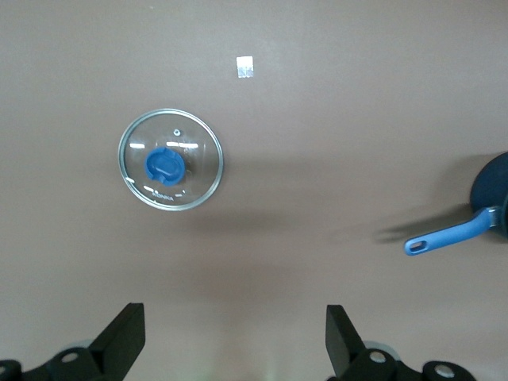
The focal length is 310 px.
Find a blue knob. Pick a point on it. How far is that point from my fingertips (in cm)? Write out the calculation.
Where the fingertips would meet: at (237, 310), depth ≈ 16.4 cm
Blue knob: at (164, 166), depth ≈ 46.5 cm
Ahead = object depth − fingertip depth = 46.5 − 16.4 = 30.1 cm
Right of the fingertips ≈ -12.9 cm
Down from the fingertips ≈ -10.4 cm
Total distance = √(ahead² + right² + down²) = √(30.1² + (-12.9)² + (-10.4)²) = 34.4 cm
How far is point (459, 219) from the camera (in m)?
0.578
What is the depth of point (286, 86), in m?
0.496
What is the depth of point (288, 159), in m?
0.529
